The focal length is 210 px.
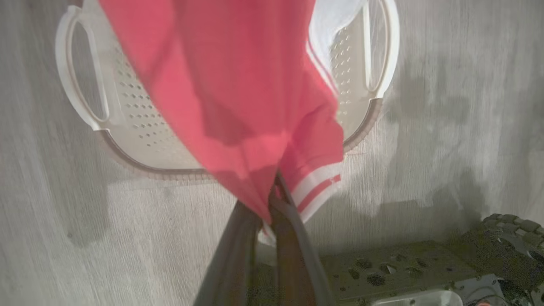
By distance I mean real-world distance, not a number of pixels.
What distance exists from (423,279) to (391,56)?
1.062 ft

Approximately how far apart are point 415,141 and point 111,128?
0.484 meters

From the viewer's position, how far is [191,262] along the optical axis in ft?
1.382

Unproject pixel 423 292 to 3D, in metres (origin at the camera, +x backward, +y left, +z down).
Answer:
(-0.279, -0.210, 0.183)

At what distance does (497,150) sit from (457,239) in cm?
20.4

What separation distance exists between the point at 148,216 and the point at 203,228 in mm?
108

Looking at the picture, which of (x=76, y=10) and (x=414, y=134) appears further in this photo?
(x=414, y=134)

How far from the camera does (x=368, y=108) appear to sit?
8.26 inches

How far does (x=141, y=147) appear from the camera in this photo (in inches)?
9.86

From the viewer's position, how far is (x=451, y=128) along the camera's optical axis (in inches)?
15.53

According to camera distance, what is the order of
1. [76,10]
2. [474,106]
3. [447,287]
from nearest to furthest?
[76,10]
[447,287]
[474,106]

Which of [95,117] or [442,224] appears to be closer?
[95,117]

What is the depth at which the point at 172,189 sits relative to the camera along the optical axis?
0.389 m

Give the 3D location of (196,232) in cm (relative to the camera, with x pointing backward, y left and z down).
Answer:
(-40.8, 14.9, 14.0)

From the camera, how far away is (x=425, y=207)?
42.4 centimetres

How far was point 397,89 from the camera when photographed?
37.4 cm

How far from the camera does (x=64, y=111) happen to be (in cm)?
35.1

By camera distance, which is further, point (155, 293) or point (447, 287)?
point (155, 293)

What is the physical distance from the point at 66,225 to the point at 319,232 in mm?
506

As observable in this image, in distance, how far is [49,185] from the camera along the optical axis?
377 millimetres

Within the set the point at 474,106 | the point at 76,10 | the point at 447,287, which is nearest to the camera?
the point at 76,10

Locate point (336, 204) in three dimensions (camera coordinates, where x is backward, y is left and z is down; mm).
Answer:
(-412, -127, 85)

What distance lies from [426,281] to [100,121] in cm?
47.8
